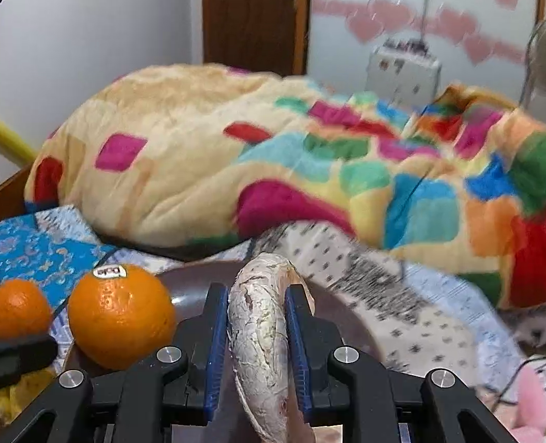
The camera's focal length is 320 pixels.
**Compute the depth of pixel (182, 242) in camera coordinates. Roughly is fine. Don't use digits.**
Forty-two centimetres

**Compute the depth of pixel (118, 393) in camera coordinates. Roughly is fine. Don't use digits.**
Six centimetres

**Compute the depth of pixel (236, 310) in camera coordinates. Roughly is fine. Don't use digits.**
Eleven centimetres

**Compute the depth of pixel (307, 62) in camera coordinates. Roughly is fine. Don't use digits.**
One hundred seventy-eight centimetres

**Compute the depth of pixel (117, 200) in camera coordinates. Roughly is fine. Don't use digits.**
Forty-five centimetres

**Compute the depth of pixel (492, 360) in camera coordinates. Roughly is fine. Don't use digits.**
Thirty-one centimetres

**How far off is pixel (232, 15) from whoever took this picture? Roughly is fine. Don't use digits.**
Two hundred nineteen centimetres

